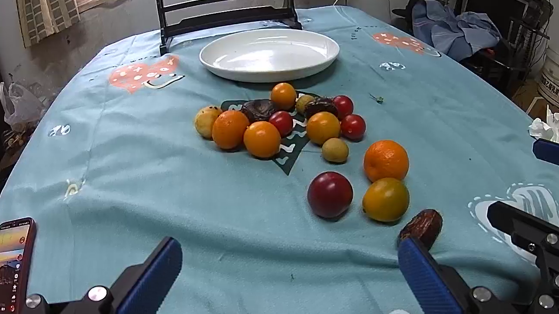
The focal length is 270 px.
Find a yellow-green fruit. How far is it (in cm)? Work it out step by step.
Pixel: (385, 199)
Edge pixels: (385, 177), (385, 223)
Size in pixels = 223 - 177 = 46 px
Actual size ≈ 3.8 cm
Depth = focal length × actual size / size in pixels = 270 × 3.8 / 46 = 22.3 cm
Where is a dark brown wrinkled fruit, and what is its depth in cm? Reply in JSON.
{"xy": [421, 227], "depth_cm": 17.7}
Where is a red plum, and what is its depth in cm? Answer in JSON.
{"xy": [330, 194], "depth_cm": 21.0}
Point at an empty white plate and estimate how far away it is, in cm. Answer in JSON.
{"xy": [268, 55], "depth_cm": 48.2}
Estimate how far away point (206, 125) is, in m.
0.294
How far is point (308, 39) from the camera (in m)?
0.517
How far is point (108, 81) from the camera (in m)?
0.418
